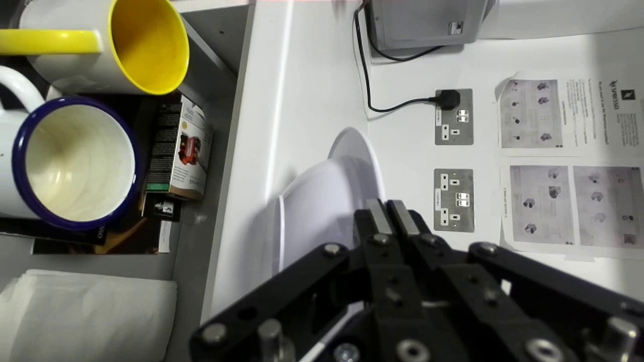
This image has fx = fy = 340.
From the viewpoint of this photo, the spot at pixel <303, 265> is 112 millimetres away.
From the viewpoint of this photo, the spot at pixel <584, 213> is 721 millimetres away.
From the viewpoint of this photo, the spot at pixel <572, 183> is 740 millimetres away.
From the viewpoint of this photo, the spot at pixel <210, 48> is 410 millimetres away.
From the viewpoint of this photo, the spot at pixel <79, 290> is 305 millimetres away.
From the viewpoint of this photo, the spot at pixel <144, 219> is 401 millimetres away.
